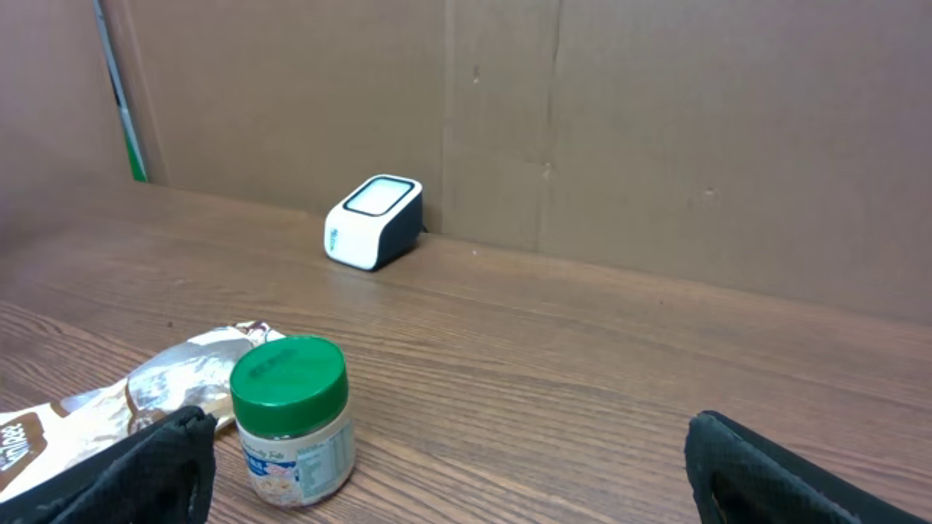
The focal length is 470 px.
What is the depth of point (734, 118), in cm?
50.2
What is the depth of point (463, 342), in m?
0.450
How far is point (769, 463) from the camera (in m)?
0.071
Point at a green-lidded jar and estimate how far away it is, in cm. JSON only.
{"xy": [289, 383], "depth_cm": 26.6}
